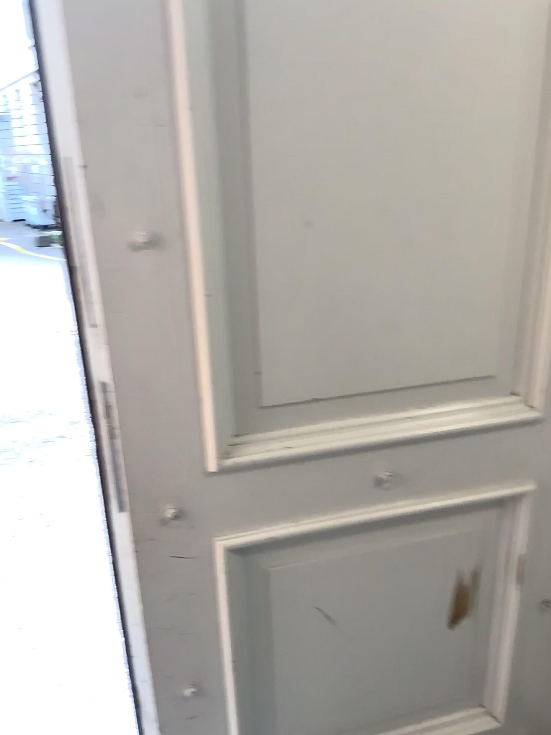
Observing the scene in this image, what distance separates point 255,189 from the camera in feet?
2.66

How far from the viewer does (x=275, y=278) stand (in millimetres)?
857

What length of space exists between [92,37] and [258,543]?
2.44 ft

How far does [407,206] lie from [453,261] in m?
0.11

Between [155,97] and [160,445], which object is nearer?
[155,97]

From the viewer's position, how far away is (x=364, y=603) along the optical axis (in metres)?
1.09

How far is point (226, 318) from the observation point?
86 centimetres

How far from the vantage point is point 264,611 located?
1050 mm

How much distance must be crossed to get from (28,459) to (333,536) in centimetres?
290

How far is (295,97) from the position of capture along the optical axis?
786 mm

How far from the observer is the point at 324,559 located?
1040 mm

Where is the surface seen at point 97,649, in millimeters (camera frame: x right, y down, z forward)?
(-610, 998, 2107)

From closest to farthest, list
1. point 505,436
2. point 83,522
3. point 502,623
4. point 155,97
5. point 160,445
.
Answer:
point 155,97, point 160,445, point 505,436, point 502,623, point 83,522

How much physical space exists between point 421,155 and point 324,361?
0.32 m

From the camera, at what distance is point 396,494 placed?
3.33ft

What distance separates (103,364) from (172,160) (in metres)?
0.29

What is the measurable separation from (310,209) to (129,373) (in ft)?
1.10

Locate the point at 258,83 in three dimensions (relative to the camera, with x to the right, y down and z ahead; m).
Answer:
(-0.02, -0.35, 0.77)

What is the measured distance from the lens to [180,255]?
2.63 ft

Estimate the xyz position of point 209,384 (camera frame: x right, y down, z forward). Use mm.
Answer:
(-91, 36, 859)

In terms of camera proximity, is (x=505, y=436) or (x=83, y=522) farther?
(x=83, y=522)

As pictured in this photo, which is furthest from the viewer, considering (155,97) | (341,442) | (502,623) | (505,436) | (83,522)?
(83,522)

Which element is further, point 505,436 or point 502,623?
point 502,623
